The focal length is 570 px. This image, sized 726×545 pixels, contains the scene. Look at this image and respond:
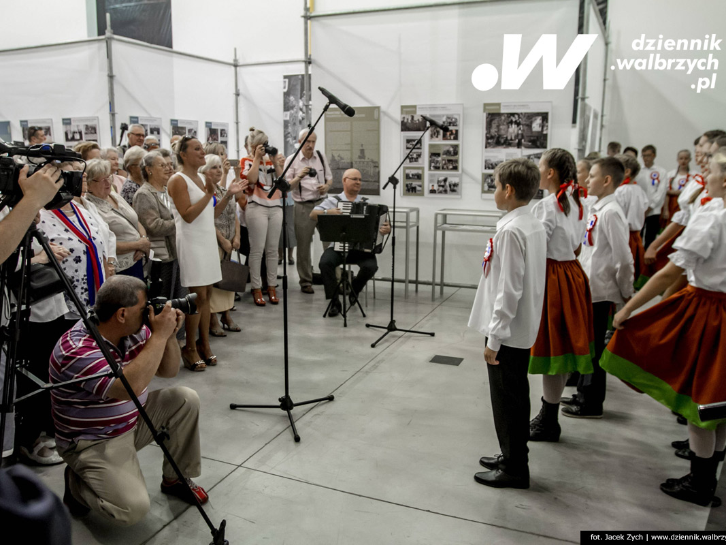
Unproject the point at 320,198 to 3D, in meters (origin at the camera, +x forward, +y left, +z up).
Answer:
(6.51, 0.48, 0.84)

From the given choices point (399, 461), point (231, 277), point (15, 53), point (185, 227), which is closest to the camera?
point (399, 461)

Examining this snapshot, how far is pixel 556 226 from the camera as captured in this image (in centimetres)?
314

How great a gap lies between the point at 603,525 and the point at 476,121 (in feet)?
15.6

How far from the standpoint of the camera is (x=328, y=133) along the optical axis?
6812mm

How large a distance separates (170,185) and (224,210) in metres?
1.23

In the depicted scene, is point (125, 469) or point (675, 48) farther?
point (675, 48)

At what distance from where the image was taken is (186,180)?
3985 millimetres

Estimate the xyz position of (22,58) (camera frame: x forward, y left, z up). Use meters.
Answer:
(7.13, 4.30, 2.69)

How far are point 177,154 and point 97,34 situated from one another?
7.85 metres

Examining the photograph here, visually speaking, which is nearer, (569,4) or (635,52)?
(569,4)

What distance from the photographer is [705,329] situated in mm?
2537

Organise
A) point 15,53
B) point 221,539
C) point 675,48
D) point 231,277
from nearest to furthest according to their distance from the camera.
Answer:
point 221,539, point 231,277, point 15,53, point 675,48

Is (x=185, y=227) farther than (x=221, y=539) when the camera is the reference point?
Yes

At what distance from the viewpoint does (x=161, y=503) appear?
2.57m

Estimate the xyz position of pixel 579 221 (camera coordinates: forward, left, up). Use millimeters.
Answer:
(3289, -1228, 292)

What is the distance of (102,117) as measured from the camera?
673 centimetres

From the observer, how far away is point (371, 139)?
21.9ft

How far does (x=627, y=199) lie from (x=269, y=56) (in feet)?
23.5

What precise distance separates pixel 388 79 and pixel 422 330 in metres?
3.05

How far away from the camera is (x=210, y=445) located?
3126 millimetres

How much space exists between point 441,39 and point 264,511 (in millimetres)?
5421

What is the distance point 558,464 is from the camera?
2966 millimetres
